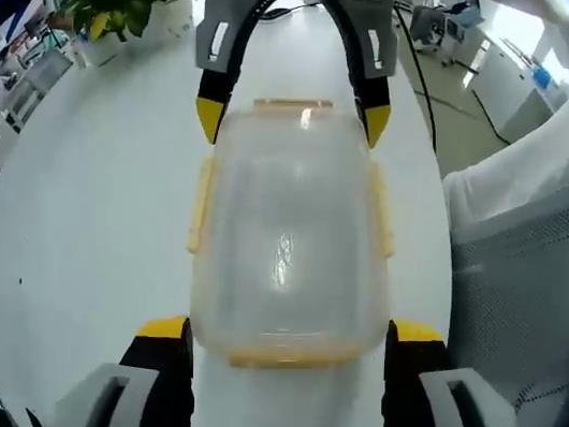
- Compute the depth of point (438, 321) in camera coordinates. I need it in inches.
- 6.4 in
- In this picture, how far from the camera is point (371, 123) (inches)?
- 5.7 in
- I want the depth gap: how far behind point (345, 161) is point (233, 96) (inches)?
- 3.4 in
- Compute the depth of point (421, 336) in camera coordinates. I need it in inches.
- 3.0 in
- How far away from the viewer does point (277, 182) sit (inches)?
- 7.1 in
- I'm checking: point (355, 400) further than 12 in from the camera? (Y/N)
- N
